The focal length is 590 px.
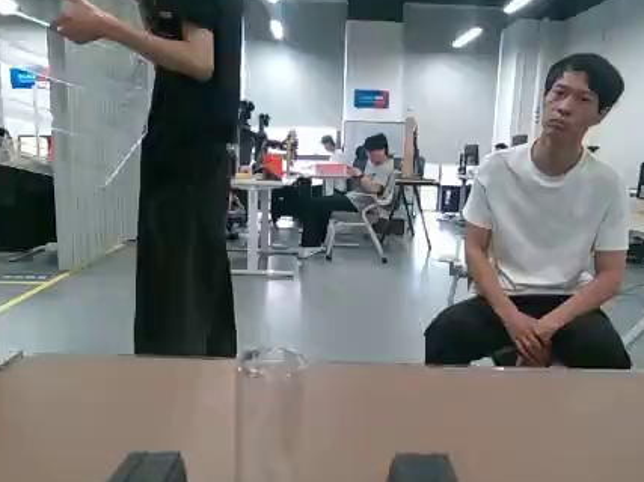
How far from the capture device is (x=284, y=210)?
5.64m

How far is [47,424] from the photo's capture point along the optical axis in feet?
1.58

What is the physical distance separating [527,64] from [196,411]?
266.02 inches

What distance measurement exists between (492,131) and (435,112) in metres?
0.69

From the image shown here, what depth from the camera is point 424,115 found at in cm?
671.9

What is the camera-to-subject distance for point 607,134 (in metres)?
6.37

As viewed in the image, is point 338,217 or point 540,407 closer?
point 540,407

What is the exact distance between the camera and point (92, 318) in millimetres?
3349

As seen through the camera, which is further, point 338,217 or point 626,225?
point 338,217

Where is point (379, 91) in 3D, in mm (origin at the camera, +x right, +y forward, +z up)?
(648, 6737, 1685)

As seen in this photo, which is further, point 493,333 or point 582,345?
point 493,333

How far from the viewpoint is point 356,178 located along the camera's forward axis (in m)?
5.29

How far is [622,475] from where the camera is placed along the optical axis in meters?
0.43

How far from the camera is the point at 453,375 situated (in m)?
0.62

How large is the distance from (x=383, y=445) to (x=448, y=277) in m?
4.31

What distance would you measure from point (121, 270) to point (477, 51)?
448.7 centimetres

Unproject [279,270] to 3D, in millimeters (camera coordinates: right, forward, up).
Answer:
(-344, 4774, -245)
